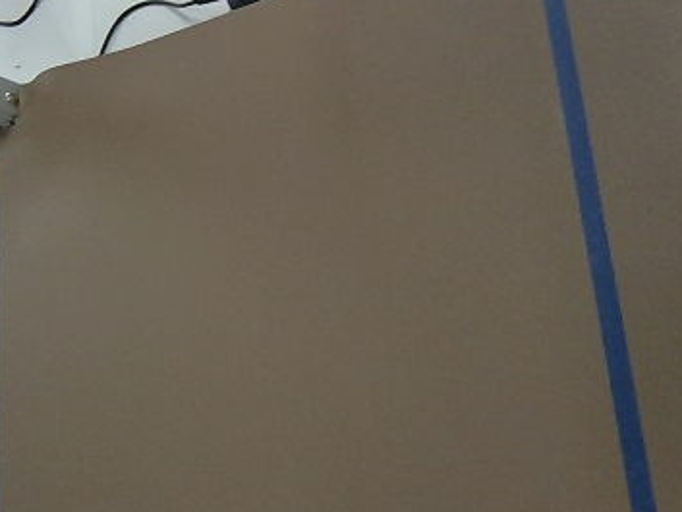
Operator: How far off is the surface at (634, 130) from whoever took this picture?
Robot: Approx. 42.5 centimetres.
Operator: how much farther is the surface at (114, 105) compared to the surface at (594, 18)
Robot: Approx. 13.2 centimetres.
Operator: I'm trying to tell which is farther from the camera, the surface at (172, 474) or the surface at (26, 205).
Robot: The surface at (26, 205).
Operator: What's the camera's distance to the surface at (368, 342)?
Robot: Approx. 47.1 centimetres.
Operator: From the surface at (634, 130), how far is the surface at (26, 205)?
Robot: Approx. 39.2 centimetres.
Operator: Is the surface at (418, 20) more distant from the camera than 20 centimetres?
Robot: Yes.
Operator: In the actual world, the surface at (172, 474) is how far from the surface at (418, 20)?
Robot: Approx. 29.0 centimetres.
